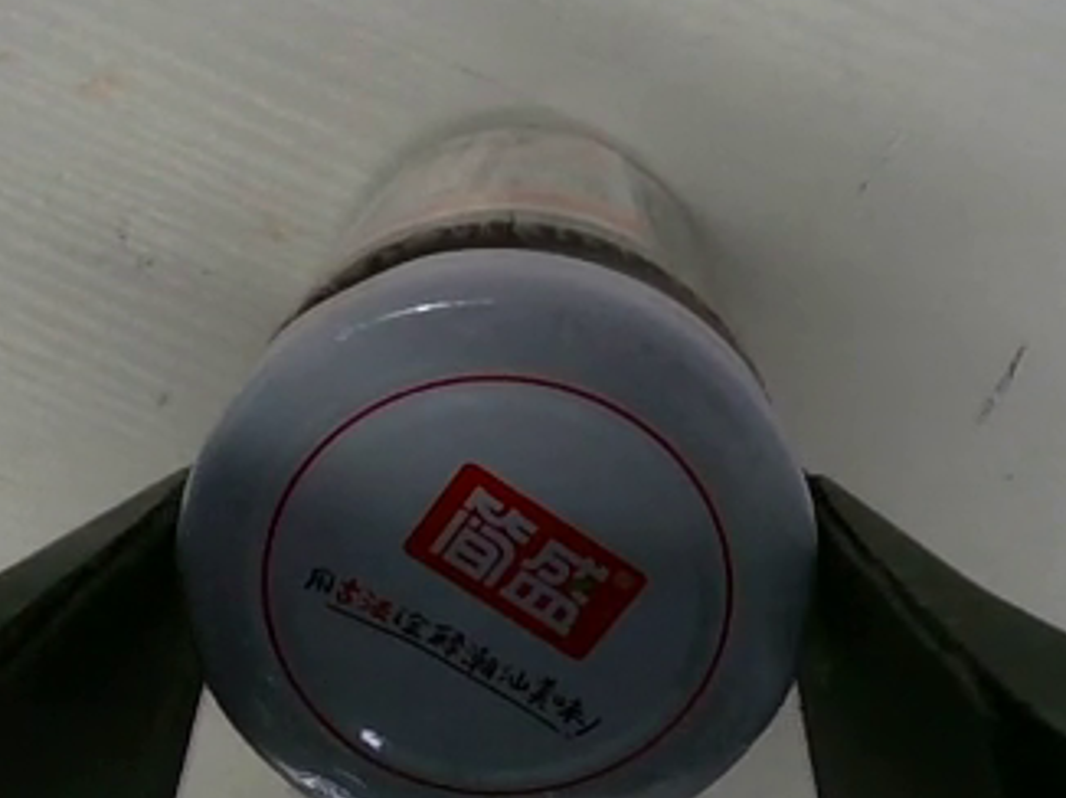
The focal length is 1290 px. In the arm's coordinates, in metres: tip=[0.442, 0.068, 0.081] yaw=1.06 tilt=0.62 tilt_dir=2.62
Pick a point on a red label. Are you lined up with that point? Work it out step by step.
Red label: at (485, 537)
Spot straight below the gripper: (502, 501)
Gap right in the image ~ 0.000 m
Gap up in the image ~ 0.008 m (measured parallel to the ground, though from here the point appears below the landing spot)
Image right, in the arm's axes = (cos(yaw), sin(yaw)) = (cos(1.06), sin(1.06)) = (0.489, 0.872)
Image up, in the arm's axes = (-sin(yaw), cos(yaw)) = (-0.872, 0.489)
Move = gap right * image right + gap up * image up = 0.000 * (0.489, 0.872) + 0.008 * (-0.872, 0.489) = (-0.007, 0.004) m
New position = tip + move = (0.442, 0.068) + (-0.007, 0.004) = (0.435, 0.072) m
Length of the move = sqrt((-0.007)**2 + 0.004**2) = 0.008 m
Lined up (within 0.02 m)? 0.008 < 0.02, so yes
